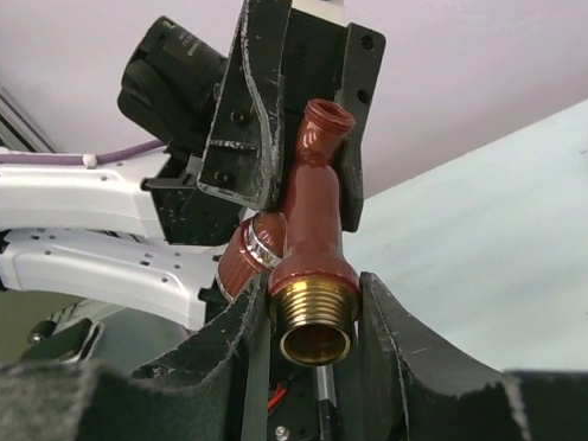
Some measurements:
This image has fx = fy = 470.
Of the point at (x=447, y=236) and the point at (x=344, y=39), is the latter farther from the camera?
nope

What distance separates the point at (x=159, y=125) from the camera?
About 31.3 cm.

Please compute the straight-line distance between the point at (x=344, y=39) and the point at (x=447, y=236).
Roughly 37.6 cm.

